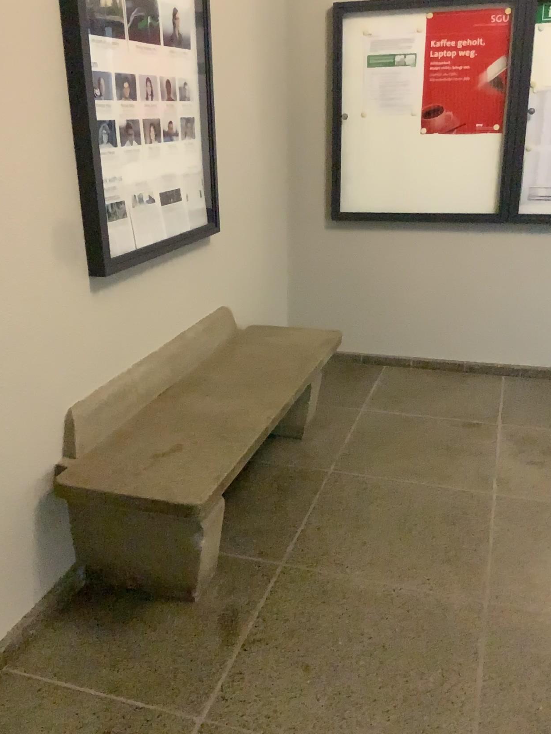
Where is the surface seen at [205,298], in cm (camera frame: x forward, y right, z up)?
(322, -32, 31)

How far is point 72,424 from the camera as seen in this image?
2.27 metres

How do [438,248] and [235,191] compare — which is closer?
[235,191]

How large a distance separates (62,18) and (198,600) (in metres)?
1.81

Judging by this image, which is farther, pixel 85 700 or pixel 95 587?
pixel 95 587

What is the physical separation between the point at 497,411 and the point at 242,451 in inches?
70.9

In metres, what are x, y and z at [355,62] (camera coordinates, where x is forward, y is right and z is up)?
(3.79, 0.43, 1.64)

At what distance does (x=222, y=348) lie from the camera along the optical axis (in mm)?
3255

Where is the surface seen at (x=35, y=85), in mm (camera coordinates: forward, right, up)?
(1965, -671, 788)

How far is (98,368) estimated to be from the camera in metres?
2.46

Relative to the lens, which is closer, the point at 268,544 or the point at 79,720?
the point at 79,720

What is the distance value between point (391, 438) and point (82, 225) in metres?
1.80

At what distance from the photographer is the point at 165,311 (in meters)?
2.87

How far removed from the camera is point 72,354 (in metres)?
2.28

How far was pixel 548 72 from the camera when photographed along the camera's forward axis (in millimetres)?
3525

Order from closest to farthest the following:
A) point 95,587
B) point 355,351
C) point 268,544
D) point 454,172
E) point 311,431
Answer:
point 95,587 < point 268,544 < point 311,431 < point 454,172 < point 355,351

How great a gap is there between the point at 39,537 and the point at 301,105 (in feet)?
9.29

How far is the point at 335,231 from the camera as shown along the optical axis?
4.14m

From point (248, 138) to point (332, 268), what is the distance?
98 cm

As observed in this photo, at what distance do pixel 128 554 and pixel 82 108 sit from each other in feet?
4.64

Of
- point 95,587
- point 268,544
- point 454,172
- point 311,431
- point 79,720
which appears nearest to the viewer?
point 79,720

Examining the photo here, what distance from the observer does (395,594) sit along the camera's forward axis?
229 centimetres

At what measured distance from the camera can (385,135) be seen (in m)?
3.87
